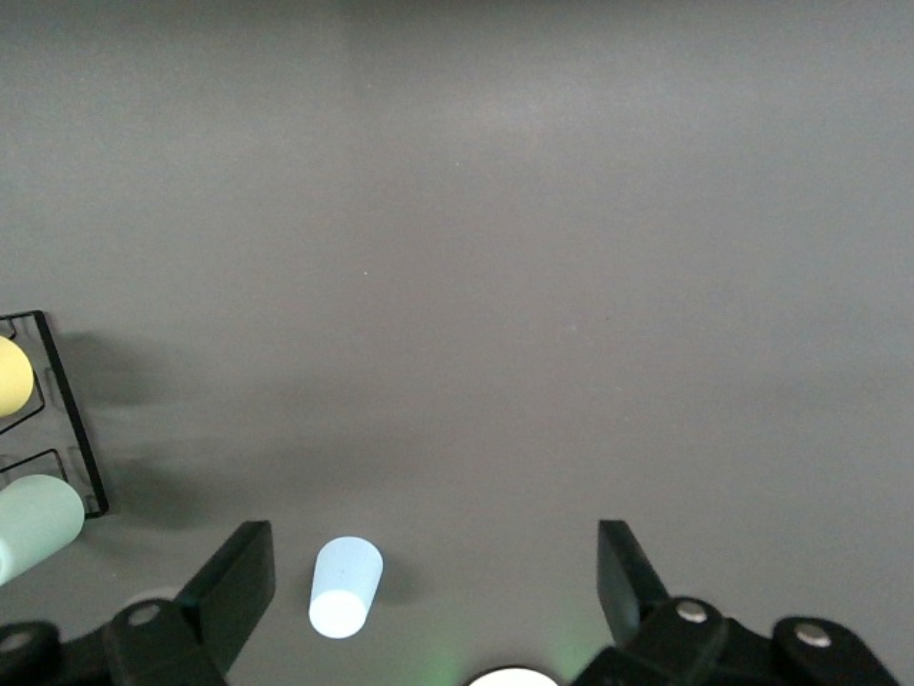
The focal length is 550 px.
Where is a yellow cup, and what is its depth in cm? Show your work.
Position in the image: (17, 378)
Opposite edges: (17, 346), (17, 410)
Size in the image = 410 - 346 = 64 px
True size ~ 5.7 cm
Distance = focal length * true size / size in the image = 550 * 5.7 / 64 = 49.0 cm
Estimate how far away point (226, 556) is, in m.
0.129
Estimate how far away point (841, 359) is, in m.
0.611
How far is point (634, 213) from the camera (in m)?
0.558
